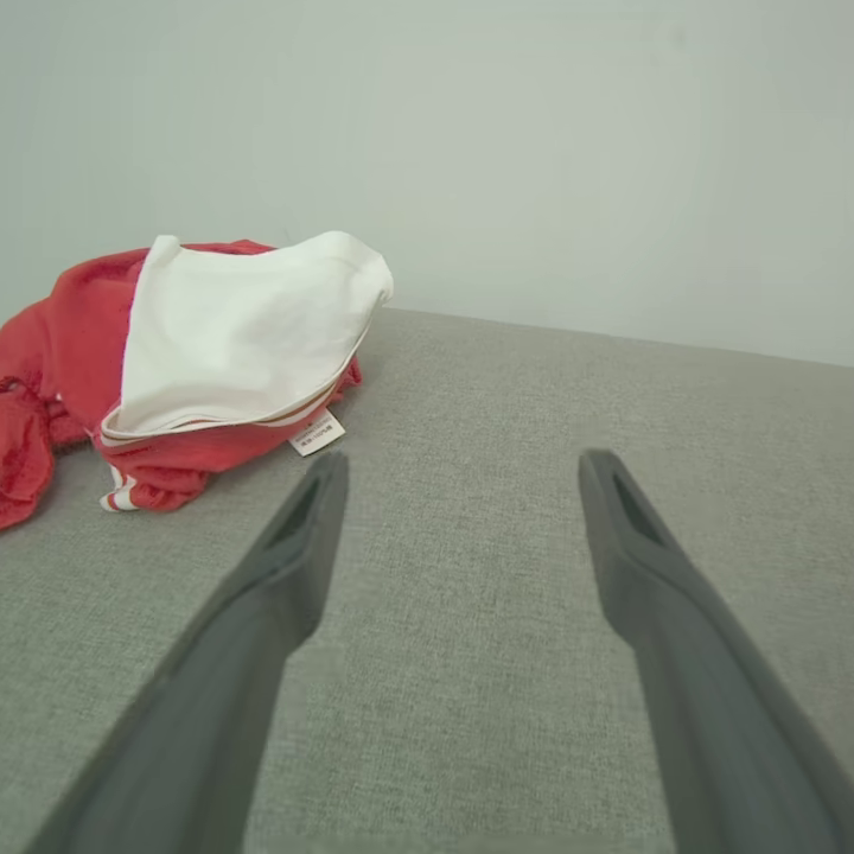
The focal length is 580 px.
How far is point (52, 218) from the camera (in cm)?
71.7
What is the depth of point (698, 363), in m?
0.436
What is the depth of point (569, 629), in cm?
22.6
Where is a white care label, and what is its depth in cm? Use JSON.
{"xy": [323, 431], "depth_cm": 31.2}
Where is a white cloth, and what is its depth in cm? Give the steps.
Location: (249, 322)
Opposite edges: (127, 339), (364, 333)
Apparent size = √((364 - 127)² + (339 - 333)²) = 237 px
Physical size ≈ 11.4 cm
Distance from the camera = focal length · physical size / apparent size = 580 · 11.4 / 237 = 27.9 cm
